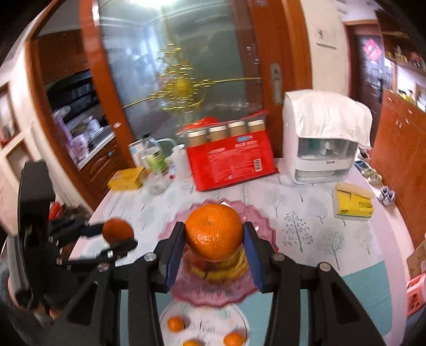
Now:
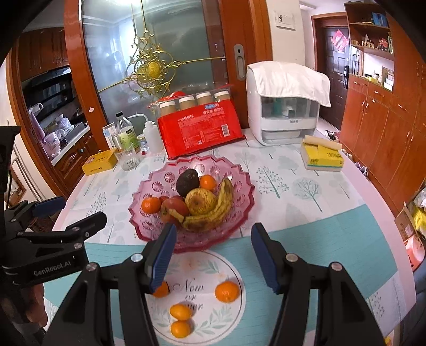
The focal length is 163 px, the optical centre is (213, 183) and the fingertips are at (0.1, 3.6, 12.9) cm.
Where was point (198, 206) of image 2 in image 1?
[220, 259]
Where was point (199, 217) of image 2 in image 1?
[220, 273]
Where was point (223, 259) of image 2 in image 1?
[237, 309]
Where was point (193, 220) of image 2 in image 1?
[214, 276]
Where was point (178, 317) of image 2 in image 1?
out of view
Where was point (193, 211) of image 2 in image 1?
[215, 263]
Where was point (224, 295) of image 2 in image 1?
[230, 344]
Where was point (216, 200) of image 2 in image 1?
[238, 257]
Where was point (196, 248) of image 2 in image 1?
[214, 306]
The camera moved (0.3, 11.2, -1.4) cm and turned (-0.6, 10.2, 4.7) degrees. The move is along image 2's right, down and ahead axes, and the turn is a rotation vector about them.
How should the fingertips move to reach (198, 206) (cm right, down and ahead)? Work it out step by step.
In image 1: (220, 259)
Lens distortion: too large to triangulate
Estimated depth ≈ 33.3 cm
Right of the camera ≈ -3.1 cm
Down from the camera ≈ 4.9 cm
Offset = (right, down, depth) - fingertips = (-3.1, 4.9, 33.3) - (0.1, 3.6, 12.9) = (-3.2, 1.3, 20.4) cm
Would the fingertips close on that exact spot? no
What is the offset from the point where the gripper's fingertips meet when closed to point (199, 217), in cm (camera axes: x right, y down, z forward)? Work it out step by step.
In image 1: (220, 273)
Lens distortion: too large to triangulate
Estimated depth ≈ 31.0 cm
Right of the camera = (x - centre x) * depth / focal length = (199 - 213) * 31.0 / 163 = -2.7 cm
Down from the camera = (y - centre y) * depth / focal length = (217 - 183) * 31.0 / 163 = 6.5 cm
Offset = (right, down, depth) - fingertips = (-2.7, 6.5, 31.0) - (0.1, 3.6, 12.9) = (-2.8, 2.9, 18.1) cm
Would the fingertips close on that exact spot? no
